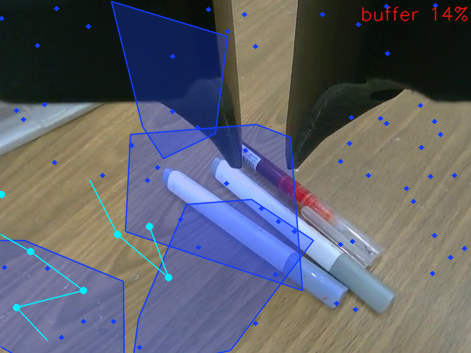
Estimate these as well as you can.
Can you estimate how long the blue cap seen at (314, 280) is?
31 mm
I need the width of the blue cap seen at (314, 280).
12 mm
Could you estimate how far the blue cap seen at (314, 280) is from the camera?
160 mm
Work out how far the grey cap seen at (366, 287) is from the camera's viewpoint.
156 mm
